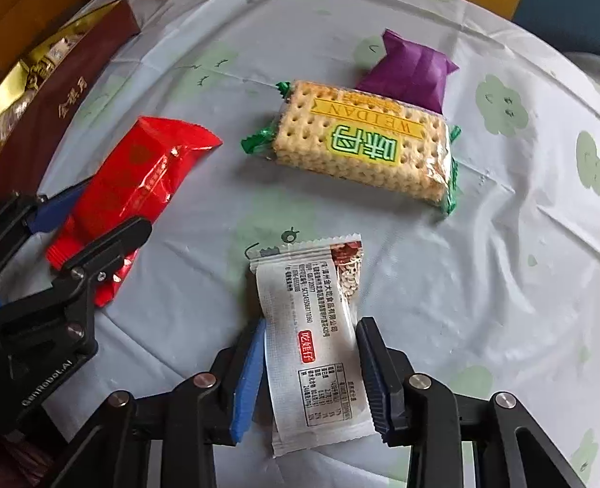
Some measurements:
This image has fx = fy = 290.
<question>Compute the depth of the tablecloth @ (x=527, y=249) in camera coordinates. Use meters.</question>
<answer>About 0.126 meters</answer>
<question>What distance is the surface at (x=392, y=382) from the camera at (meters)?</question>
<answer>About 0.072 meters</answer>
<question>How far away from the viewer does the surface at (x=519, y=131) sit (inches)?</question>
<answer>About 5.9 inches</answer>
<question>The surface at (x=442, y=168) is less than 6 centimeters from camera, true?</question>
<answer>No</answer>
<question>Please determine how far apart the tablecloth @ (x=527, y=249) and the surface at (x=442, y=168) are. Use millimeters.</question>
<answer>About 69 millimeters</answer>
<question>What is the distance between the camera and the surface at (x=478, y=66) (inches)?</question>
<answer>About 6.6 inches</answer>
